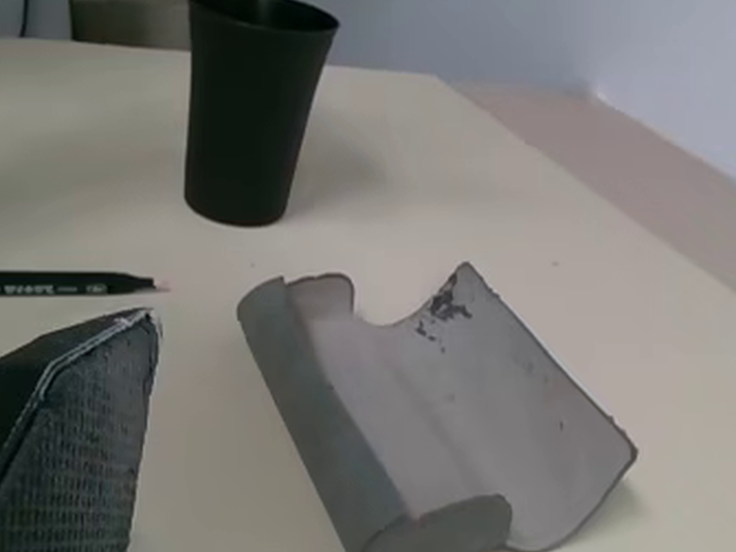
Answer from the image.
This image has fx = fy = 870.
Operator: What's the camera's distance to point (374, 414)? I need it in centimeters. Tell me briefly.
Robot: Depth: 35.9 centimeters.
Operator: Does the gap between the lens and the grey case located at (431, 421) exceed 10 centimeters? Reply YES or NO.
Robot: YES
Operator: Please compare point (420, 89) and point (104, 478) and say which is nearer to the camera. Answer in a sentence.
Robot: Point (104, 478) is closest.
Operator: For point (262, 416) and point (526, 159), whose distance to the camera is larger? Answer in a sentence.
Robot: Point (526, 159), it's more distant.
